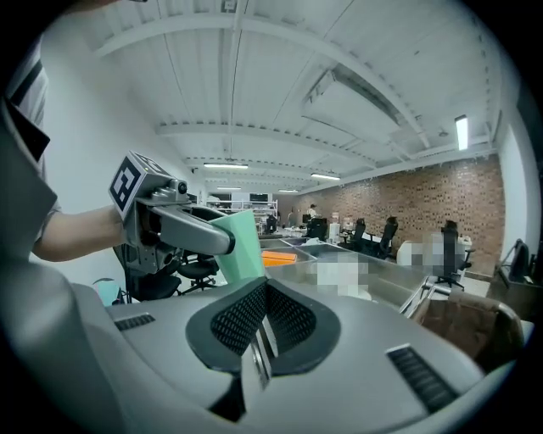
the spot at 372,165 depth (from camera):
3.181m
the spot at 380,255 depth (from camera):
2.415m
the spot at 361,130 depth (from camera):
1.564m
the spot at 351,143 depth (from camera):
2.505m
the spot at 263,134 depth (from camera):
2.301m
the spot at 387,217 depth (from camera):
2.980m
